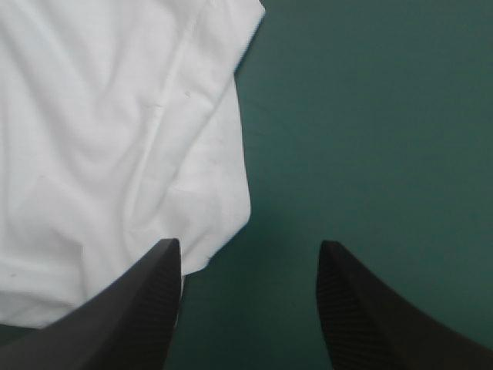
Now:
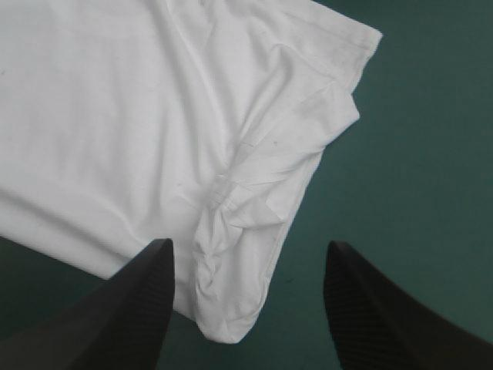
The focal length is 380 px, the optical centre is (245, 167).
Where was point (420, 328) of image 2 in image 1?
on the gripper
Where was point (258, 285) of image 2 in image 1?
hidden
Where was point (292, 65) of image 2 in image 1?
out of view
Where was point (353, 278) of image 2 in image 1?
on the gripper
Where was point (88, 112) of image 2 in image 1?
out of view
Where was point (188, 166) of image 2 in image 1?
[41, 154]
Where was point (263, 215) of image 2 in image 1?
[150, 193]
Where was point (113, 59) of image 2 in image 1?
out of view
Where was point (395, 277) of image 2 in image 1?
[336, 224]
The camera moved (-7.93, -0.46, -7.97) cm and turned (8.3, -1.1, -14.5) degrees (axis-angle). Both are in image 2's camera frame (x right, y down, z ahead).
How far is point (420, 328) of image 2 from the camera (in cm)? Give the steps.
Match in image 1: it moves with the camera, so can't triangulate
Depth by eye ≈ 7.3 cm
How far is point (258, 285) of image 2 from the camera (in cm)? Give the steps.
Match in image 1: hidden, so can't triangulate
Depth by eye ≈ 31.7 cm
